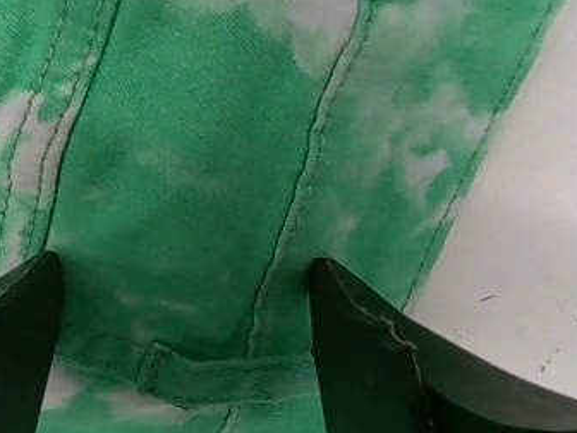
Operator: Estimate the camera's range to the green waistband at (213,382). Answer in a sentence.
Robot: By my estimate, the green waistband at (213,382) is 15.3 cm from the camera.
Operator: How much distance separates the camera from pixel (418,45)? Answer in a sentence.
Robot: The distance between the camera and pixel (418,45) comes out to 12.9 cm.
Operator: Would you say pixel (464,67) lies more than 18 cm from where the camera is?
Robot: no
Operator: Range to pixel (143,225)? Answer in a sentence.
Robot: In this image, the depth of pixel (143,225) is roughly 13.6 cm.
